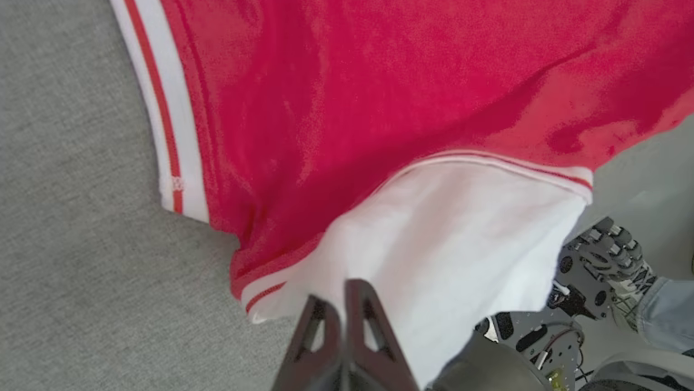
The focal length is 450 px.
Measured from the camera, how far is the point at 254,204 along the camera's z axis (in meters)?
0.20

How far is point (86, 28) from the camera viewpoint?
0.554 ft

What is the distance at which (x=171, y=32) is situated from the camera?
6.93 inches

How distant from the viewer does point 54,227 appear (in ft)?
0.56

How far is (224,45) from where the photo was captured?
0.602ft

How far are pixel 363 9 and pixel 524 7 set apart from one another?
0.303 ft

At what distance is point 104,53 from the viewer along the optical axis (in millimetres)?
172

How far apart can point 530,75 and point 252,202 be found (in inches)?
6.24

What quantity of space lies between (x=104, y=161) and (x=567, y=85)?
0.759 ft

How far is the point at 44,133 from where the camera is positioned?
0.17 metres

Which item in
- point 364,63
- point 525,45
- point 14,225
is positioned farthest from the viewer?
point 525,45

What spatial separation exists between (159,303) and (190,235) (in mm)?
34

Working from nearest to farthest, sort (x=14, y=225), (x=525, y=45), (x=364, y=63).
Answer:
(x=14, y=225), (x=364, y=63), (x=525, y=45)

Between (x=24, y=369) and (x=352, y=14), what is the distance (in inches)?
7.93

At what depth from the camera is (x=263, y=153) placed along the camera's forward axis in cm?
19.5

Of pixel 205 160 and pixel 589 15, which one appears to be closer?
pixel 205 160

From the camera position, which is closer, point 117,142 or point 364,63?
point 117,142

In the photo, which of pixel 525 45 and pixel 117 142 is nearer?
pixel 117 142

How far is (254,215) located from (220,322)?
0.06m

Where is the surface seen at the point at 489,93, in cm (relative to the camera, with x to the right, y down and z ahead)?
(7.1, -5.1, 23.1)

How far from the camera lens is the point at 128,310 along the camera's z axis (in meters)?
0.19

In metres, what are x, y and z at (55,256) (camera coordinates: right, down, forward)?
(-0.114, 0.024, 0.173)

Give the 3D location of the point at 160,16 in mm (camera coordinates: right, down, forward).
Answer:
(-69, -65, 174)
